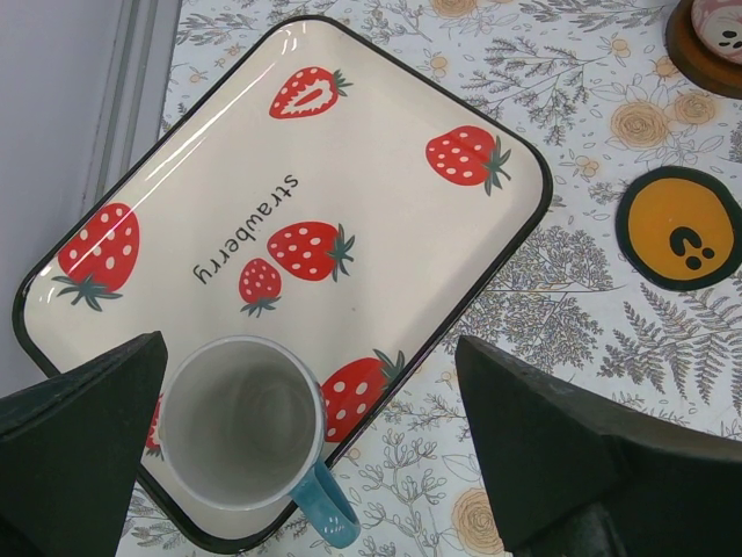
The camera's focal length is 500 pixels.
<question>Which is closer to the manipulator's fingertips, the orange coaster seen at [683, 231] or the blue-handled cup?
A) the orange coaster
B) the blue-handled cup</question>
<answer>B</answer>
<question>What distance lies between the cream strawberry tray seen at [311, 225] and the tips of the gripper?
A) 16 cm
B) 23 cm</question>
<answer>B</answer>
